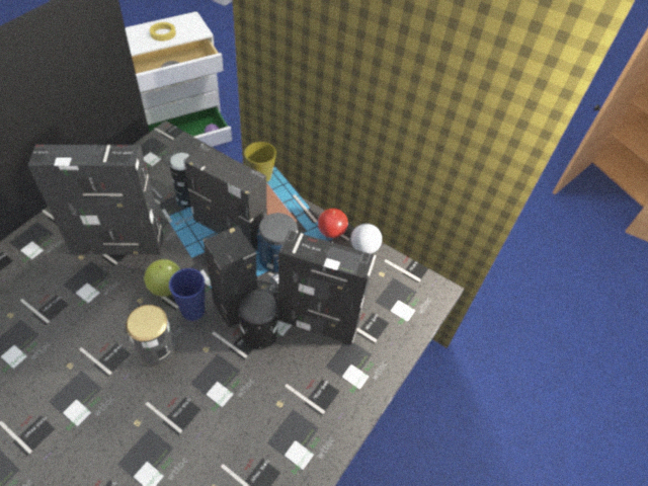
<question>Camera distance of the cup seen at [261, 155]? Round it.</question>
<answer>136 centimeters</answer>
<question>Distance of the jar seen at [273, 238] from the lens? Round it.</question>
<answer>112 centimeters</answer>
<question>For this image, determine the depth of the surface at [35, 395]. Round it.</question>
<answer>99 centimeters</answer>
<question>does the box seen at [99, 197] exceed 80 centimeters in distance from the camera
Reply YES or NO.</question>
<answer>YES</answer>
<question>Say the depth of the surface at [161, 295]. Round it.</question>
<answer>111 centimeters</answer>
